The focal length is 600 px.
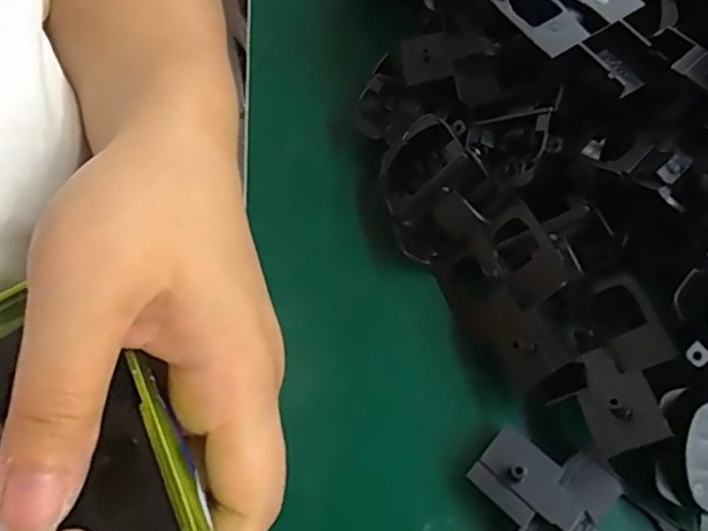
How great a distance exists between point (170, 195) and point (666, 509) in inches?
6.62

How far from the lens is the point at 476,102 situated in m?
0.23

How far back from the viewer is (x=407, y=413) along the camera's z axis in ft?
0.68

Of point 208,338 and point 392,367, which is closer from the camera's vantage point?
point 208,338

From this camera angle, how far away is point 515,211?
0.682 ft

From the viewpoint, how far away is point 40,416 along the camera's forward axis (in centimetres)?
14.3

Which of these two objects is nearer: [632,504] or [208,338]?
[208,338]

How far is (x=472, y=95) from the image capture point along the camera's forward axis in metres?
0.23

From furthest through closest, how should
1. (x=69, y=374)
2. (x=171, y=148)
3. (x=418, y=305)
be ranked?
(x=418, y=305) → (x=171, y=148) → (x=69, y=374)

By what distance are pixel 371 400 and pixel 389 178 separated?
8.2 centimetres

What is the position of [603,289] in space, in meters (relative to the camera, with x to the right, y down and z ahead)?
(0.085, 0.007, 0.201)

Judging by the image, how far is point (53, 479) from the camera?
14.7 cm

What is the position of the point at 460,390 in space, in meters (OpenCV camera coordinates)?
(0.037, 0.041, 0.210)

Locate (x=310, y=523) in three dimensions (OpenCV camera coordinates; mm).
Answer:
(-12, 75, 194)

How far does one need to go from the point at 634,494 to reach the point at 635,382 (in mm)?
37

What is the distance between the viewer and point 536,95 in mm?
223

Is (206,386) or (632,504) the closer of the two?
(206,386)

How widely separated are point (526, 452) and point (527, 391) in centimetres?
1.9

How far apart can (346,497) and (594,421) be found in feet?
0.26

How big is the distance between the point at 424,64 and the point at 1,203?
157 millimetres

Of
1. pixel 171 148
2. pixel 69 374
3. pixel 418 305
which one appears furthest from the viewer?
pixel 418 305

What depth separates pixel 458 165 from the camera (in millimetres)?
210

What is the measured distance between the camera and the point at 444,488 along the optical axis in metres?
0.20
